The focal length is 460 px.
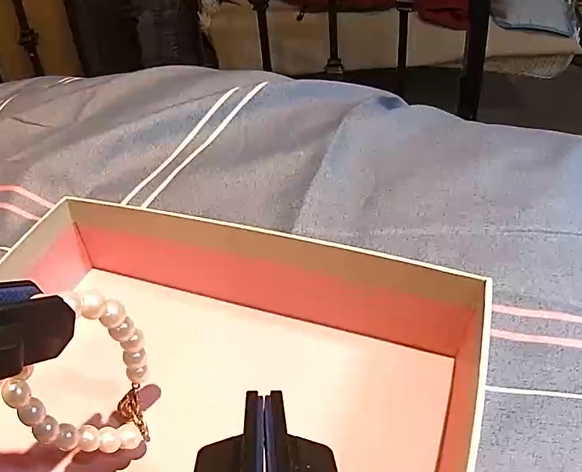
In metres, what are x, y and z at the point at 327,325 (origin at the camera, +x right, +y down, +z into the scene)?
(0.016, 0.040, 0.203)

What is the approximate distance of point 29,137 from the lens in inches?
13.71

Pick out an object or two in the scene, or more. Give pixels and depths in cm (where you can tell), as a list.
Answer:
- small gold clasp (134, 412): 16.4 cm
- pearl bracelet (104, 370)
- open cardboard box (471, 370)

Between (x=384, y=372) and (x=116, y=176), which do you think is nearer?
(x=384, y=372)

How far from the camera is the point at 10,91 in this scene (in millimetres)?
458

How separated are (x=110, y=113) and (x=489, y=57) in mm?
1068

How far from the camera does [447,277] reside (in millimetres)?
164

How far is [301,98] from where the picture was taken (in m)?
0.354

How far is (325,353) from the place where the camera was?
0.633ft

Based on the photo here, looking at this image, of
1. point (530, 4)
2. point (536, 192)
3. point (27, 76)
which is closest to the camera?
point (536, 192)

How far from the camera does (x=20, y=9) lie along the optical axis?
0.675m

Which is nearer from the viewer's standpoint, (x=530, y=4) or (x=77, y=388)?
(x=77, y=388)

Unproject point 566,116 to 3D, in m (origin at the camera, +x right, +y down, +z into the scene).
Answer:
(0.988, -0.450, 1.401)

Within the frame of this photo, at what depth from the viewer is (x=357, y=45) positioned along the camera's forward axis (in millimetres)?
1099

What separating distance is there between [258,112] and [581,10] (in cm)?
125.5

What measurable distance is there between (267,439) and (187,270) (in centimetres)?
12.6

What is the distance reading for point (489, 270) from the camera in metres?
0.222

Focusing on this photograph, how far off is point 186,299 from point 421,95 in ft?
3.848
